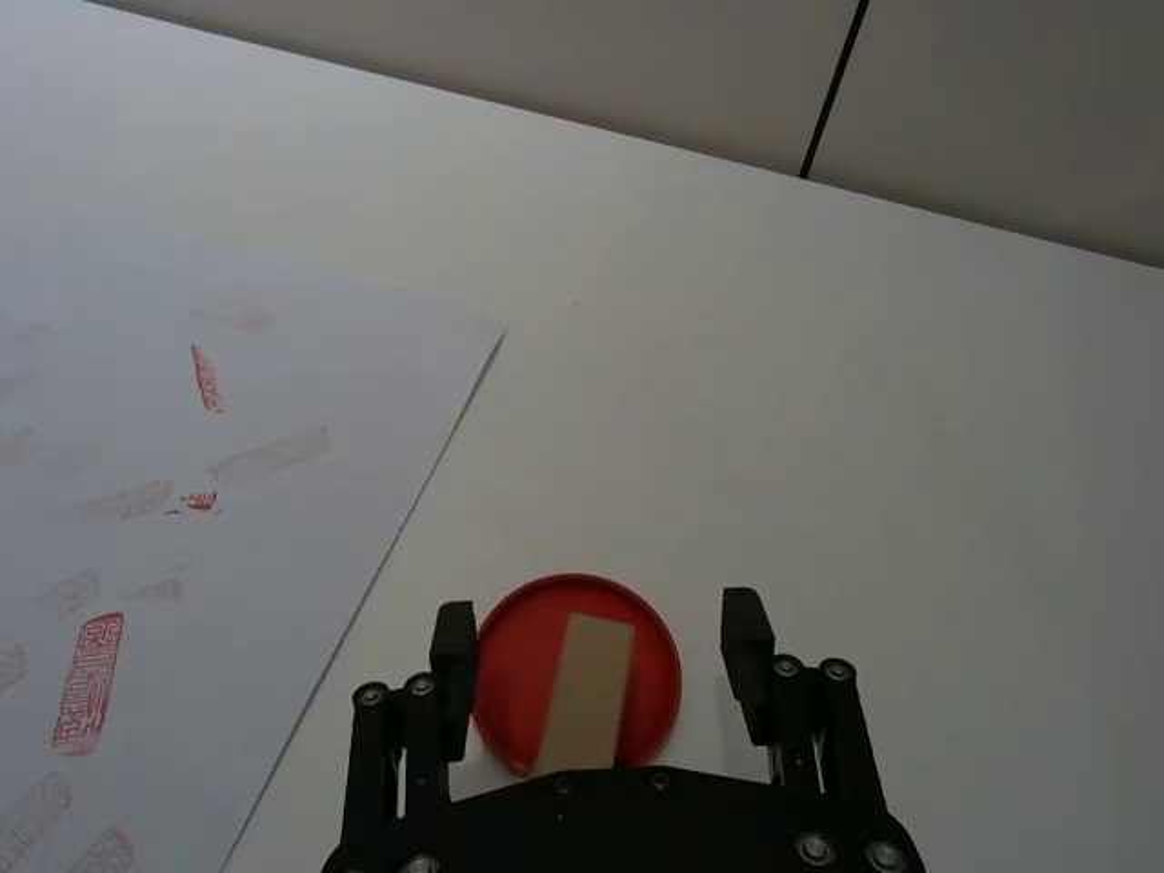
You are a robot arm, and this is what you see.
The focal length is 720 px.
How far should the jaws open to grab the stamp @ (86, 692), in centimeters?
1.5
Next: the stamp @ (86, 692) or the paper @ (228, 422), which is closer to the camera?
stamp
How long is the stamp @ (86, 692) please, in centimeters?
4.2
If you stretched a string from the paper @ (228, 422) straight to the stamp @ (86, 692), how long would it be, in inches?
4.1
